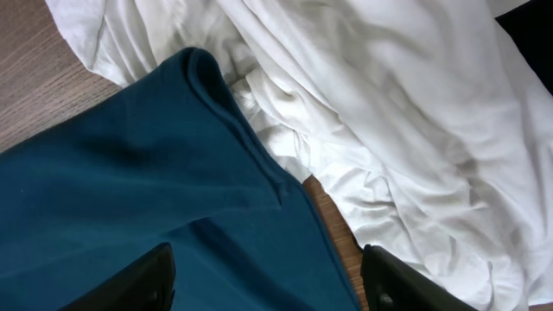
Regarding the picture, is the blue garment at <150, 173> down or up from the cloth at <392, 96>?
Down.
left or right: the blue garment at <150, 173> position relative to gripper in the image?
Left.
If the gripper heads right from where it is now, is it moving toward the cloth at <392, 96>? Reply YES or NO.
YES.
